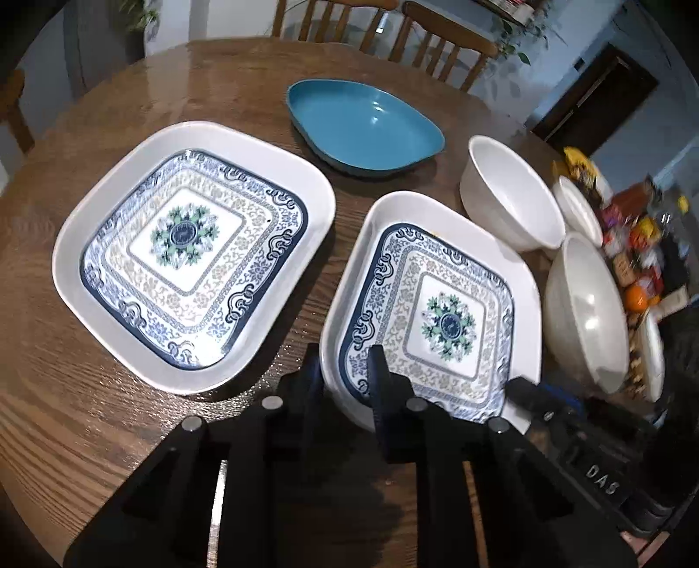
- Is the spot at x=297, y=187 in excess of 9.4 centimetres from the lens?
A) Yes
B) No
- A)
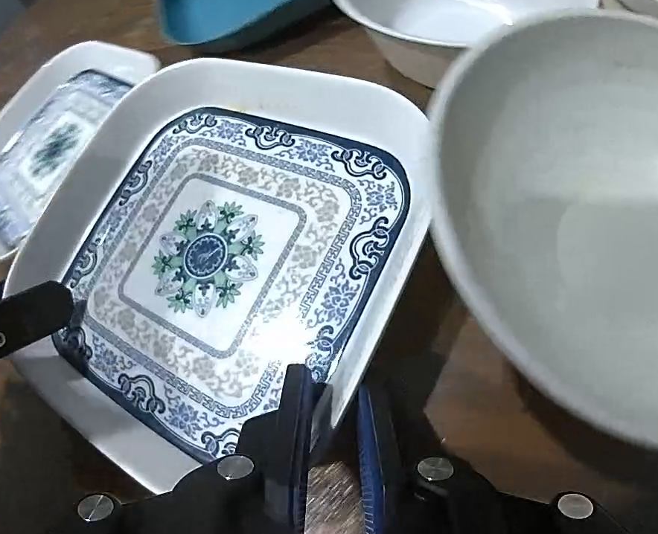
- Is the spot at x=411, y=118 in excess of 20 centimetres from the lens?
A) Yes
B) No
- B)
